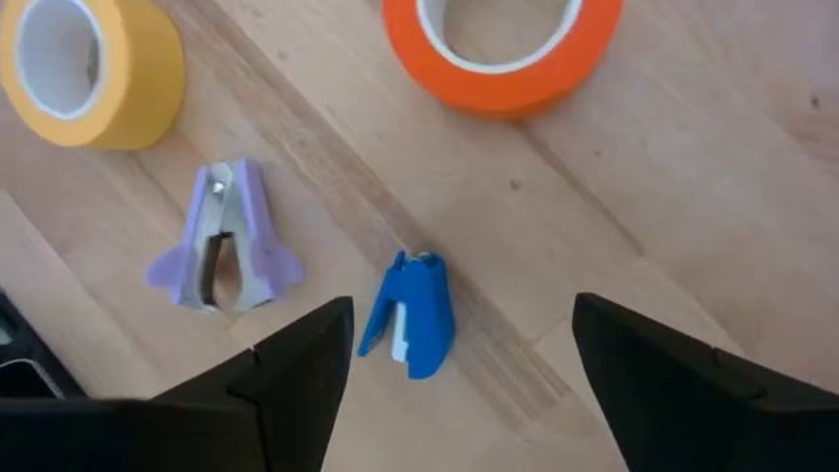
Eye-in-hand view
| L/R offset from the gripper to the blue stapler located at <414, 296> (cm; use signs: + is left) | 1.2 |
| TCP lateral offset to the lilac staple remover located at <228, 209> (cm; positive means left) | 7.9 |
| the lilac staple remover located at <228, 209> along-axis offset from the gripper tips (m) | 0.048 |
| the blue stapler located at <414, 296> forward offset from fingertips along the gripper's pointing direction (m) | 0.019 |
